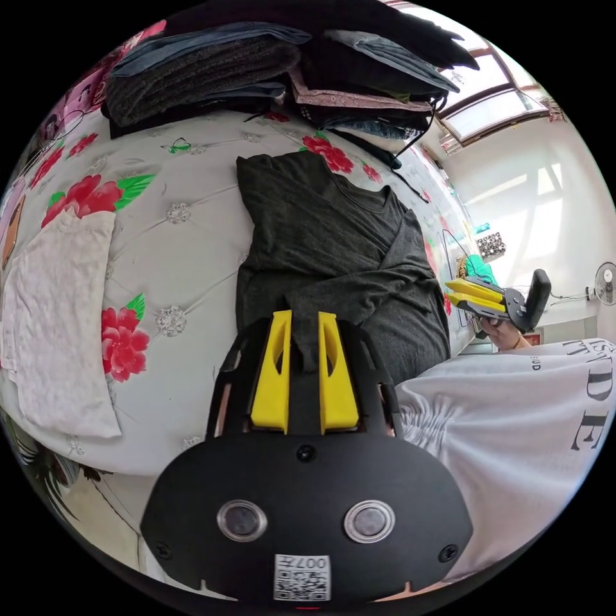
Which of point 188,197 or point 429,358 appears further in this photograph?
point 429,358

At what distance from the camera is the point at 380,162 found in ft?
1.706

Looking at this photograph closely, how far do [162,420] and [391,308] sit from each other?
1.406 ft

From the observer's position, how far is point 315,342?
0.827ft

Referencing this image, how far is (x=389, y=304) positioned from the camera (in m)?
0.362

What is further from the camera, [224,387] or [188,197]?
[188,197]

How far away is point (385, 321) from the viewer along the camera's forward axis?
13.59 inches

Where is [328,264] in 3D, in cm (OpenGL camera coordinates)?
(3.0, 7.8, -28.2)

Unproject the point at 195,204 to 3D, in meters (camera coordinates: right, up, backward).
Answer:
(-0.165, 0.156, -0.201)

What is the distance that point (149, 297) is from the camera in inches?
6.45

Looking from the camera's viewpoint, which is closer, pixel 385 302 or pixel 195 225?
pixel 195 225

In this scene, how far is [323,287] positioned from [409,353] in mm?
256

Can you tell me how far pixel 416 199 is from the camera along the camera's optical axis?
60.8 centimetres

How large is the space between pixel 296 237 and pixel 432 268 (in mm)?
517

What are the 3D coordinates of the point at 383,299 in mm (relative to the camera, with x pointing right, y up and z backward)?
(145, 26, -340)

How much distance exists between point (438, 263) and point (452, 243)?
1.332ft

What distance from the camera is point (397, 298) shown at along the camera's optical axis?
14.84 inches

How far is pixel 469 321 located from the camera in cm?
69.7

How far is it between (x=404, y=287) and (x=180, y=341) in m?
0.442

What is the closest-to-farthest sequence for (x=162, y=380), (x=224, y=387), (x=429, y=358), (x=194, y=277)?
(x=224, y=387) < (x=162, y=380) < (x=194, y=277) < (x=429, y=358)

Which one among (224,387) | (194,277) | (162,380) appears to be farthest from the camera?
(194,277)

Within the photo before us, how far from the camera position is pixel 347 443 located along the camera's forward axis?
0.048 metres

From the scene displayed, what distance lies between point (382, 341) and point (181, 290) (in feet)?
1.102
